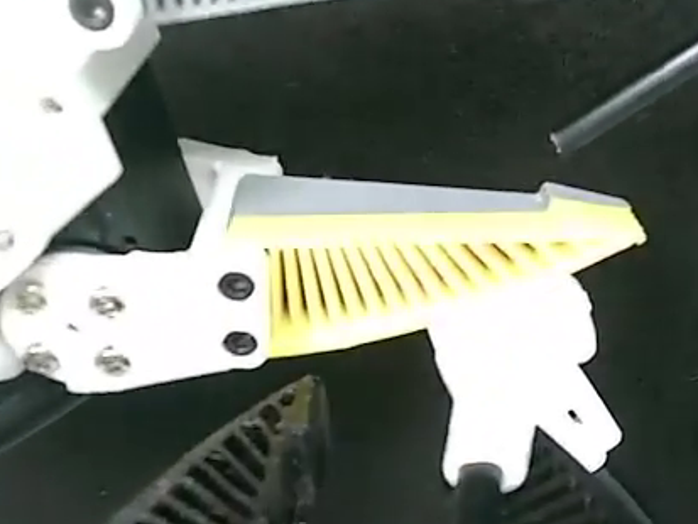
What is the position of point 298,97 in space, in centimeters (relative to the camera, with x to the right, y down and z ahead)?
(-1.3, -4.3, 20.4)

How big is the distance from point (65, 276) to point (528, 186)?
0.14 meters

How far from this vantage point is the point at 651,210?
0.21 m

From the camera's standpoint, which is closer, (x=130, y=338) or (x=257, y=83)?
(x=130, y=338)

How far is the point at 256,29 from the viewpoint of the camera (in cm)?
20.0

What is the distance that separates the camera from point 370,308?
0.12 metres

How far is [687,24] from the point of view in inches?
7.76

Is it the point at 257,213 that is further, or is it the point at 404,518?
the point at 404,518

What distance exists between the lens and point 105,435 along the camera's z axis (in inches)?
9.06

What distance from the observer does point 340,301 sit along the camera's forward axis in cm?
12.1

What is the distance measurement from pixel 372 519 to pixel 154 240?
15.3 centimetres

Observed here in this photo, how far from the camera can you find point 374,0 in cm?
19.8

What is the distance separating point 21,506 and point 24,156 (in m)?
0.18

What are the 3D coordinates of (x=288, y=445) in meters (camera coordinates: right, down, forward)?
(-0.009, 0.027, 0.113)

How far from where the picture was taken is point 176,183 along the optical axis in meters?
0.12

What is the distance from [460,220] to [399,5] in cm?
9.5
